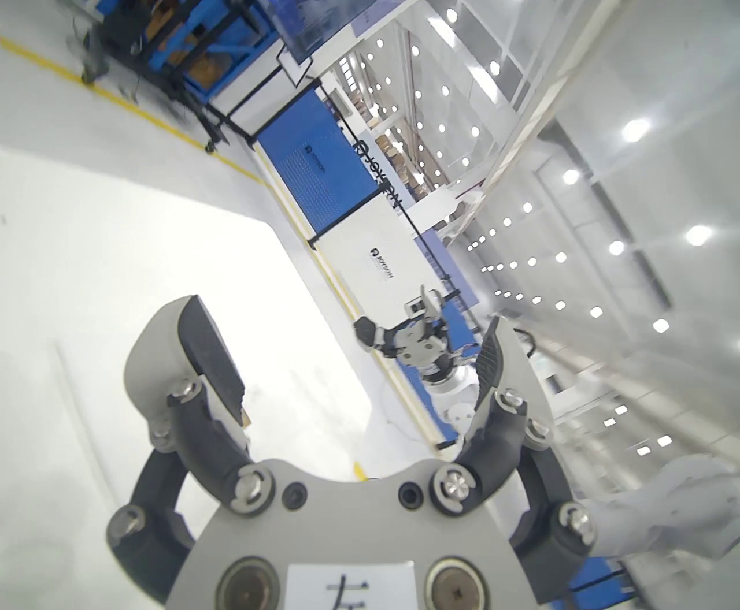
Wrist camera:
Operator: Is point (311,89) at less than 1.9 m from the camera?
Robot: No
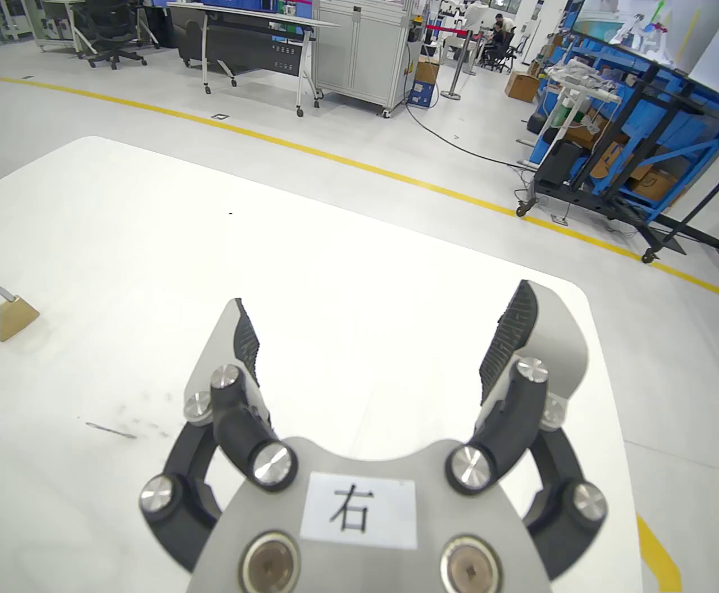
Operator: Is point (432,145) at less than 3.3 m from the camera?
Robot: Yes
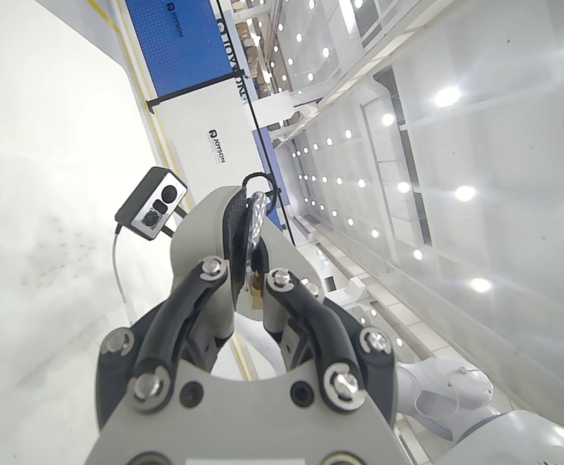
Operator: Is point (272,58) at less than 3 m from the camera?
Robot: No
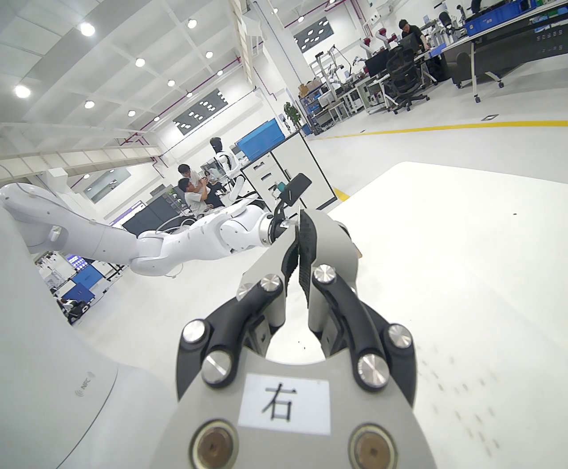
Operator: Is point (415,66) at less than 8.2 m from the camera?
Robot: Yes
